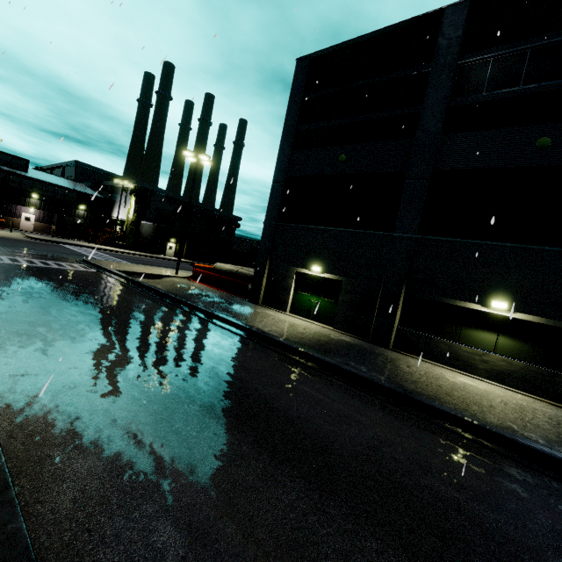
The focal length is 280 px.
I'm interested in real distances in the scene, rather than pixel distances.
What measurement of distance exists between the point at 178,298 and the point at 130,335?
18.2 feet

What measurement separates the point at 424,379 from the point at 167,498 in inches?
357

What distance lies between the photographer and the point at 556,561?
3383mm

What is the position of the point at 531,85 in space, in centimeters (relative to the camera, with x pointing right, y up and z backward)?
(926, 721, -1038)

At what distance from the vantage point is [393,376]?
9.84 metres

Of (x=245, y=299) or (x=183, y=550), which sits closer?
(x=183, y=550)

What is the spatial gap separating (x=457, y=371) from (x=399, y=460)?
7.92 m

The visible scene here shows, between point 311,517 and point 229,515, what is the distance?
0.96 meters

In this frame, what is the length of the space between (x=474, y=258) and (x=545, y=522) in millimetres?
9089

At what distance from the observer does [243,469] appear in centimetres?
382

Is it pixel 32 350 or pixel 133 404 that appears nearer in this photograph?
pixel 133 404

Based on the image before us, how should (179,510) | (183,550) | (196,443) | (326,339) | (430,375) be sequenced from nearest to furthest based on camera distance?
(183,550)
(179,510)
(196,443)
(430,375)
(326,339)

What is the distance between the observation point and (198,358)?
7.32 metres

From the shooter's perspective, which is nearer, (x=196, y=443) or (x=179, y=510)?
(x=179, y=510)

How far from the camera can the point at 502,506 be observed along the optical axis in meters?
4.15

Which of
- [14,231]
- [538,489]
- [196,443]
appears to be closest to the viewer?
[196,443]

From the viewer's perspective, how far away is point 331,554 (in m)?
2.91

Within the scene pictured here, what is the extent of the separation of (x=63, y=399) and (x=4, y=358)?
2.05 m

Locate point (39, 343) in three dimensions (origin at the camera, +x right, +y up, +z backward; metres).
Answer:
(-5.41, -1.41, -6.31)

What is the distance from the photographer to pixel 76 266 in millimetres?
18609

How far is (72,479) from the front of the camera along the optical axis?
10.3ft

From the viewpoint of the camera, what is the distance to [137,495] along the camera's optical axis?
10.2 feet

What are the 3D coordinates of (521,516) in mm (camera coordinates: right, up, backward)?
(3429, -3366, -4012)
